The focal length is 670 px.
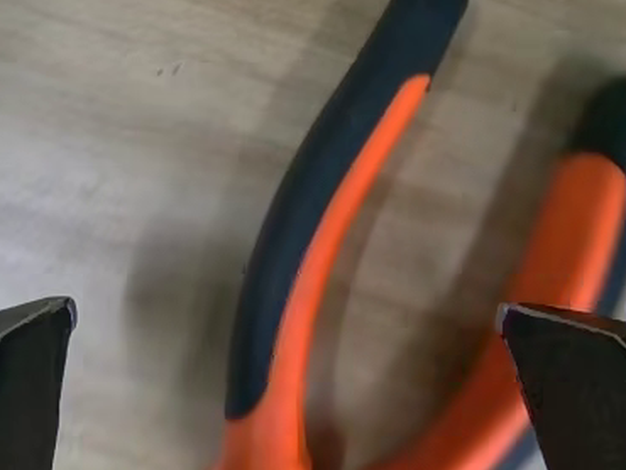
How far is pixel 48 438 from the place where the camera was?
84mm

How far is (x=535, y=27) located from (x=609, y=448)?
78mm

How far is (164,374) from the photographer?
0.403 feet

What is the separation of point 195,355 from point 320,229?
0.034 meters

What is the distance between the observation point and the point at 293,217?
0.112 metres

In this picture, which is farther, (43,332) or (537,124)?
(537,124)

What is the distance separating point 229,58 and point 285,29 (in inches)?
0.45

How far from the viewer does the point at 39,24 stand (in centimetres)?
11.9

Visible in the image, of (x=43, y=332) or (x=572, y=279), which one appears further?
(x=572, y=279)

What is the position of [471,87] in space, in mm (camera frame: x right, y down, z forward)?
(28, -27, 126)

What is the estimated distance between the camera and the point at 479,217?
0.127 metres

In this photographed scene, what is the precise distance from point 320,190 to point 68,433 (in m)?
0.066

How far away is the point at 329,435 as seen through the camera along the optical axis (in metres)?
0.125

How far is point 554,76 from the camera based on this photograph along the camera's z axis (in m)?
0.127

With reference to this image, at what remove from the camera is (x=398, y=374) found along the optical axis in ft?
0.414

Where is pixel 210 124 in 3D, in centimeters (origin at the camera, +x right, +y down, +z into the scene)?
(-1.9, -2.0, 12.2)

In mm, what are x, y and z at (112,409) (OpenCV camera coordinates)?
(-38, 33, 122)

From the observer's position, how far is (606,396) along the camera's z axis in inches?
3.18

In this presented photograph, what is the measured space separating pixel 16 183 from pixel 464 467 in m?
0.093

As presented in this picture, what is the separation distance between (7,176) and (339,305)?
6.6cm
